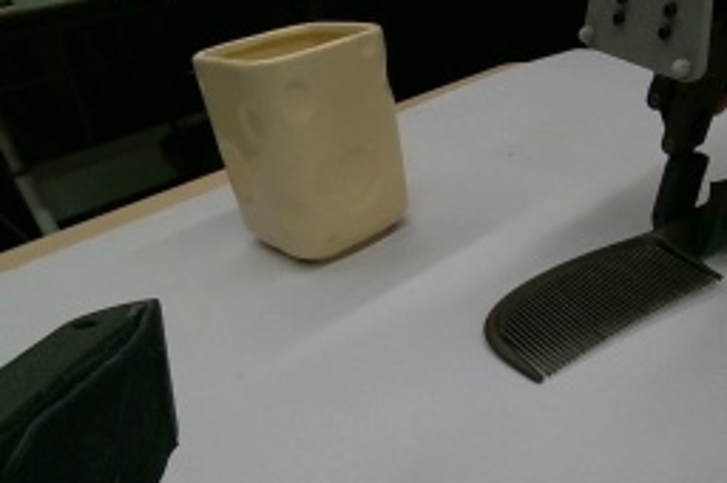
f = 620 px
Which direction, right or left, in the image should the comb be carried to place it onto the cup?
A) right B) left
B
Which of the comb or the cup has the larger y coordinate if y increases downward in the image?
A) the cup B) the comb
B
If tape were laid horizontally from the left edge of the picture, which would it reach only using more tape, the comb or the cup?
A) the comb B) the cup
A
